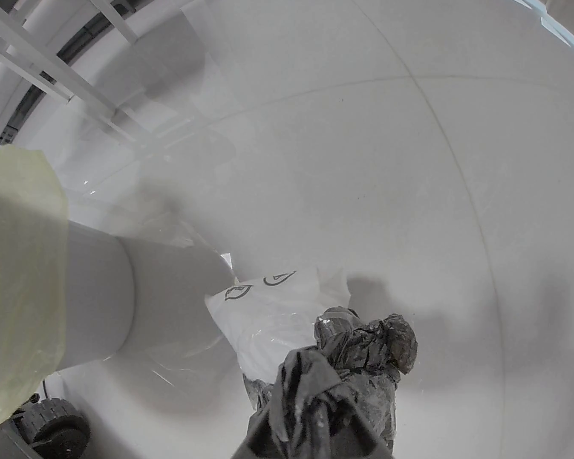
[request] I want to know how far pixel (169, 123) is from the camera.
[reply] around 320 mm
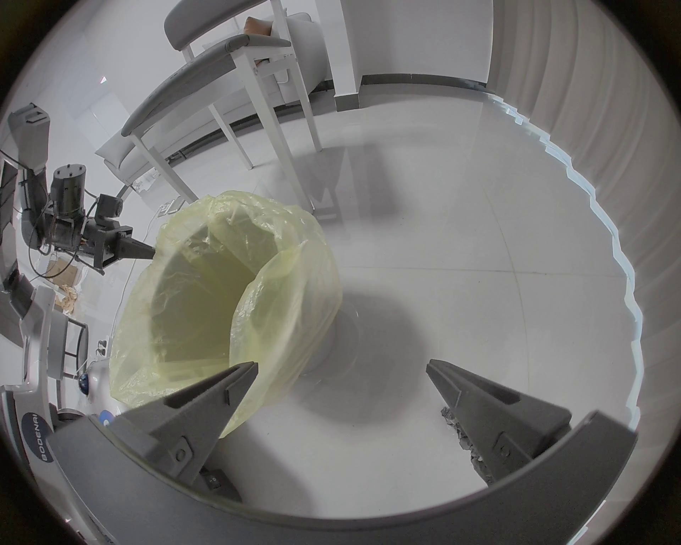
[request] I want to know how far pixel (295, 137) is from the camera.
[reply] around 796 mm
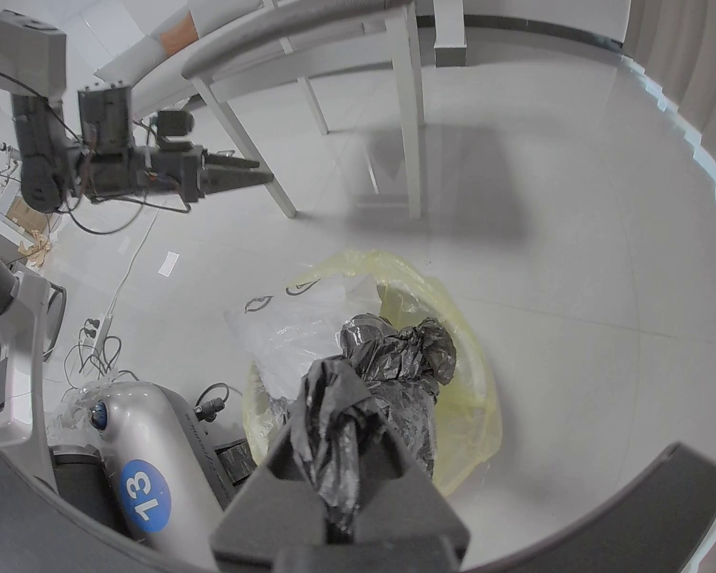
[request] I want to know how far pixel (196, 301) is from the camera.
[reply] around 606 mm
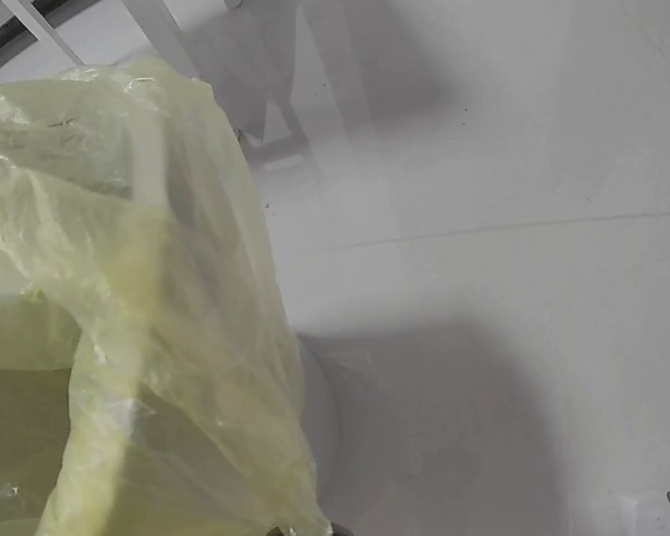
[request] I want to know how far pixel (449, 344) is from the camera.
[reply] around 279 mm
